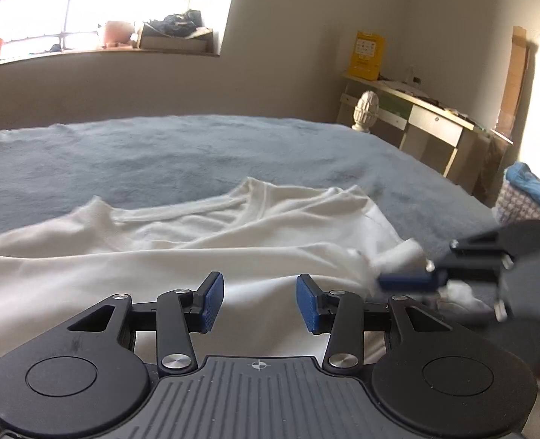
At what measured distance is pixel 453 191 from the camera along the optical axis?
56.0 cm

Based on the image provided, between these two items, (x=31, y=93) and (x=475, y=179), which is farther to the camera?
(x=475, y=179)

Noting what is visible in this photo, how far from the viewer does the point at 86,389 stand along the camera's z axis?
0.147ft

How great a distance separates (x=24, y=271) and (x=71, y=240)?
0.168 feet

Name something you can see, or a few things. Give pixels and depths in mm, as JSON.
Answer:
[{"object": "white shirt", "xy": [169, 244], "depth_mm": 225}, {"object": "grey blanket", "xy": [146, 154], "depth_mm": 374}, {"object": "white finial", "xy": [365, 109], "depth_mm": 840}]

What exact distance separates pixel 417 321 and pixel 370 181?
40.1 centimetres

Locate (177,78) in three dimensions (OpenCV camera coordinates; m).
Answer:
(-0.382, -0.590, 1.038)

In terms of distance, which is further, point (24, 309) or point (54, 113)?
point (54, 113)

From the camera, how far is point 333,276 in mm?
221

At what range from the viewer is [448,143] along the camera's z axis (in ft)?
3.200

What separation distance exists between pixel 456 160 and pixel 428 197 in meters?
0.769

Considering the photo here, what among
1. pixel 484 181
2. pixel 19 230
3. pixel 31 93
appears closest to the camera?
pixel 19 230

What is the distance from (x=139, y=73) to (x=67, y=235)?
103.2 cm

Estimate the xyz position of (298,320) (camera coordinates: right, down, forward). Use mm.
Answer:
(18, 65, 173)

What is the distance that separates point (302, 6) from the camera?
3.517 feet

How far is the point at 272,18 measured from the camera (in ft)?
3.471

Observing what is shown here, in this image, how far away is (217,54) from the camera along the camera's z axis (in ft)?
3.502

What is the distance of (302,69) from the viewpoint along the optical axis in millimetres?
1252
